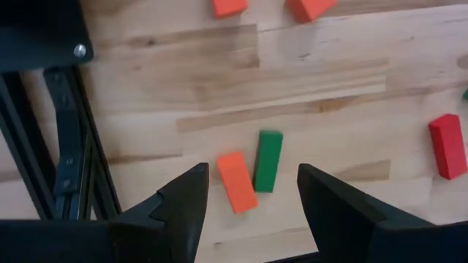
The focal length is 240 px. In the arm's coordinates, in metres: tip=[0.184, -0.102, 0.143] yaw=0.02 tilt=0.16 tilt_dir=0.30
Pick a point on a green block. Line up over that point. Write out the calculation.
Green block: at (267, 161)
Going straight down, the gripper lands at: (223, 108)
Error right in the image ~ 0.050 m
Error up in the image ~ -0.063 m
Image right, in the arm's axes = (cos(yaw), sin(yaw)) = (cos(0.02), sin(0.02)) = (1.000, 0.020)
Image up, in the arm's axes = (-sin(yaw), cos(yaw)) = (-0.020, 1.000)
Move = error right * image right + error up * image up = 0.050 * (1.000, 0.020) + (-0.063) * (-0.020, 1.000) = (0.051, -0.062) m
New position = tip + move = (0.184, -0.102) + (0.051, -0.062) = (0.235, -0.164) m
Length of the move = sqrt(0.051**2 + (-0.062)**2) = 0.080 m
Lined up before the move (within 0.02 m)? 0.080 >= 0.02, so no
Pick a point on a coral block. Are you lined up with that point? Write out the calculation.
Coral block: at (237, 181)
Going straight down, the gripper lands at: (223, 108)
Error right in the image ~ 0.011 m
Error up in the image ~ -0.078 m
Image right, in the arm's axes = (cos(yaw), sin(yaw)) = (cos(0.02), sin(0.02)) = (1.000, 0.020)
Image up, in the arm's axes = (-sin(yaw), cos(yaw)) = (-0.020, 1.000)
Move = error right * image right + error up * image up = 0.011 * (1.000, 0.020) + (-0.078) * (-0.020, 1.000) = (0.013, -0.078) m
New position = tip + move = (0.184, -0.102) + (0.013, -0.078) = (0.197, -0.180) m
Length of the move = sqrt(0.013**2 + (-0.078)**2) = 0.079 m
Lined up (within 0.02 m)? 0.079 >= 0.02, so no
